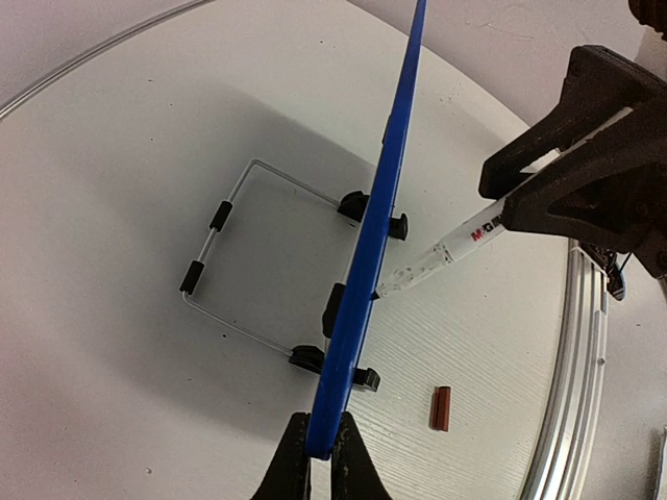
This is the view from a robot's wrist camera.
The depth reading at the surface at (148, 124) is thirty-three centimetres.
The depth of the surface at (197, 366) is twenty-five centimetres.
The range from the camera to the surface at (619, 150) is eight centimetres.
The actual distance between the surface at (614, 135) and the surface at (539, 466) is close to thirty-seven centimetres.
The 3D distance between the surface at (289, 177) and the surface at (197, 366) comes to twenty centimetres.
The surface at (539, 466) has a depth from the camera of twenty-eight centimetres.
